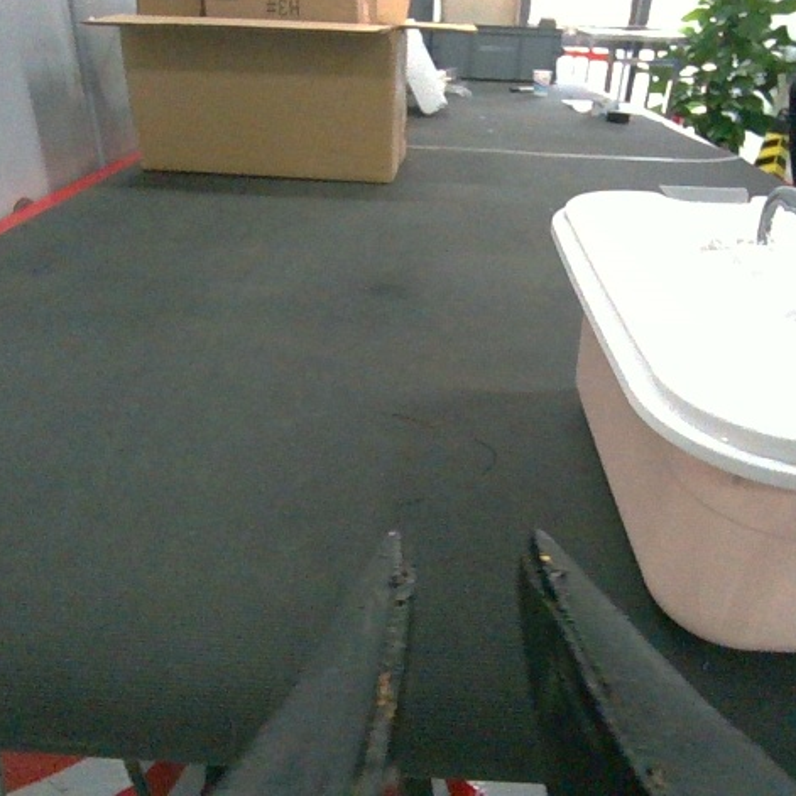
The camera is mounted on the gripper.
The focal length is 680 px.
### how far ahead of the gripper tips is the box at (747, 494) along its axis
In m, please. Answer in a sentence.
The fingertips would draw level with the box at (747, 494) after a forward move of 0.146 metres.

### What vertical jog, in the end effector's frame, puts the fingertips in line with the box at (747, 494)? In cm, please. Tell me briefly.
Move 10.4 centimetres down.

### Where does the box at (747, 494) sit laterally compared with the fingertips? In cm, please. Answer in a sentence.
The horizontal offset in the image from the tool tip to the box at (747, 494) is 13.5 centimetres right.

